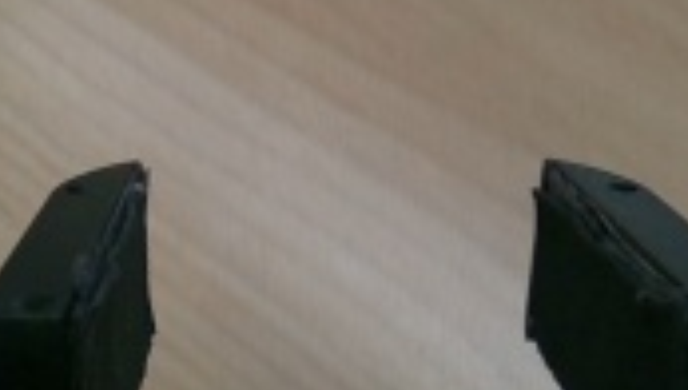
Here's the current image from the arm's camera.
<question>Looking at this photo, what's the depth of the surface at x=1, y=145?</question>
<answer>Its depth is about 19.4 cm.</answer>
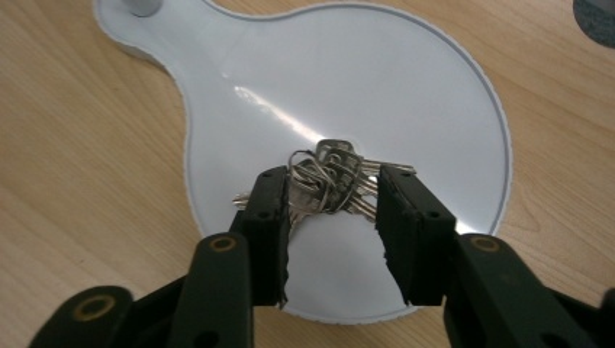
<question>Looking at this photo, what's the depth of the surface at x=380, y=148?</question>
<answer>Its depth is about 17.0 cm.</answer>
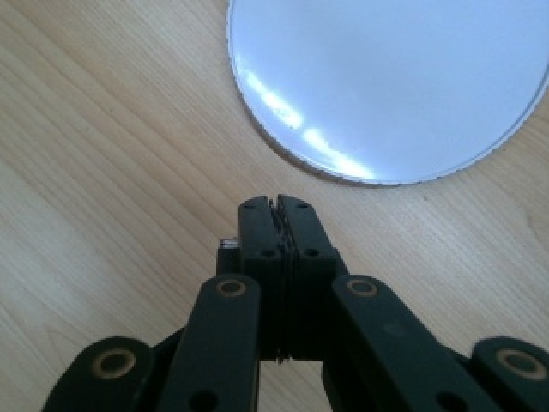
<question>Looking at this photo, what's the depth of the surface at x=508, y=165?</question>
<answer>Its depth is about 21.2 cm.</answer>
